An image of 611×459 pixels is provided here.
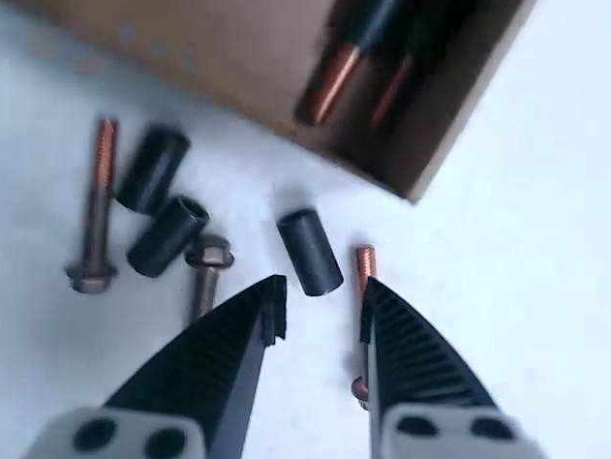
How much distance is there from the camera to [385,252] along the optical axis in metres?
0.188

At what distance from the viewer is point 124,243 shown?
190 millimetres

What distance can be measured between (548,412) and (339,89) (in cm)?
17.8

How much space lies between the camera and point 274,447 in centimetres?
21.5

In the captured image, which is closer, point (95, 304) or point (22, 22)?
point (22, 22)

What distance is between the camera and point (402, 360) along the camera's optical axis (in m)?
0.098

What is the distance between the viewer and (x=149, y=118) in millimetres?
178

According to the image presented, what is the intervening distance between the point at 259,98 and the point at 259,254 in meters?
0.065

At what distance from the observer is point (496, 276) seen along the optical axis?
0.619 ft

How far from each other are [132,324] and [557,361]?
7.64 inches

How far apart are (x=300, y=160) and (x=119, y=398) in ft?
0.386

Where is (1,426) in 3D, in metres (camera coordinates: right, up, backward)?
(-0.150, -0.097, -0.217)

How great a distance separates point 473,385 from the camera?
0.090 metres

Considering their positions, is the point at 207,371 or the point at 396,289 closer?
the point at 207,371

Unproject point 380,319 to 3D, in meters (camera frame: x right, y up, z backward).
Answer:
(0.020, -0.024, -0.117)

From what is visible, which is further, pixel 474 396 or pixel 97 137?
pixel 97 137

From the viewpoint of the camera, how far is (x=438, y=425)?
75 millimetres

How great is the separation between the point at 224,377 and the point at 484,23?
12.4 centimetres

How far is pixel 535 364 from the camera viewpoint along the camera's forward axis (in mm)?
199

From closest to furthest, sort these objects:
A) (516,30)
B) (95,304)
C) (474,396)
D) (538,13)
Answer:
(474,396)
(516,30)
(538,13)
(95,304)

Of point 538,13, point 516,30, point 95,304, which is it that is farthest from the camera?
point 95,304

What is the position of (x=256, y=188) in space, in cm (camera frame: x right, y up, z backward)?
(-2.1, 1.7, -18.3)

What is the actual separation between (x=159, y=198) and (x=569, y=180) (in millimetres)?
166
